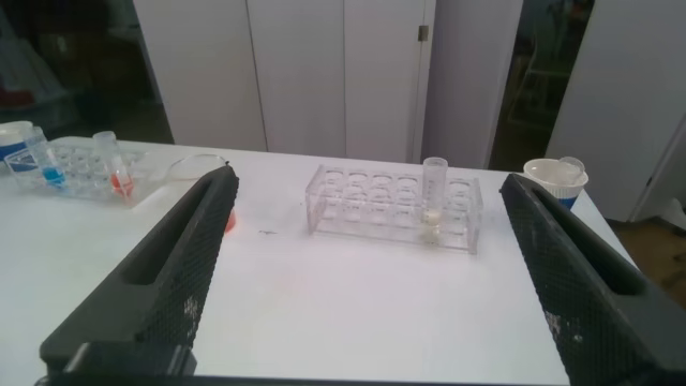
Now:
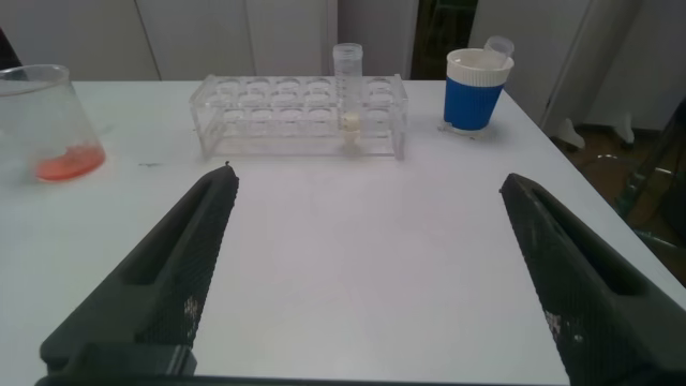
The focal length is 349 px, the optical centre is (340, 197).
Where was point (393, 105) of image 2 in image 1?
[471, 207]
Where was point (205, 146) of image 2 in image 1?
[310, 223]
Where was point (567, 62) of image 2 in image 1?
[673, 142]
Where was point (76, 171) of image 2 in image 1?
hidden
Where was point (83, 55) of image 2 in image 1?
[210, 112]
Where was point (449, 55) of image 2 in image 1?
[526, 164]
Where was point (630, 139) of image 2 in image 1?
out of view
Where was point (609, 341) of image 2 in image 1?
on the gripper
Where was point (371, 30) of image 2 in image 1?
[457, 104]
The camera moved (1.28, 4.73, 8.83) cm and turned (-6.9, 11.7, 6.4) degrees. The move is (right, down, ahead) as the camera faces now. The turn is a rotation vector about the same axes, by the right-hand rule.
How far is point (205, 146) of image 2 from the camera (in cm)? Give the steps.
Same point in image 1: (310, 223)
Lens distortion: small
With the camera's turn undone = (310, 223) rotated by (6.9, -11.7, -6.4) degrees = (237, 188)
Shift in y = 188 − 146 = 42 px
Pixels from centre = 188 − 197 = -9 px
Depth = (focal length × move down − pixels from centre × move ahead) / shift = (349 × 4.73 − (-9) × 8.83) / 42 = (1650.77 − (-79.47)) / 42 = 1730.24 / 42 = 41.2 cm
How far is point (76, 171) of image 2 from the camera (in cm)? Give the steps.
Same point in image 1: hidden, so can't triangulate
Depth ≈ 38.5 cm
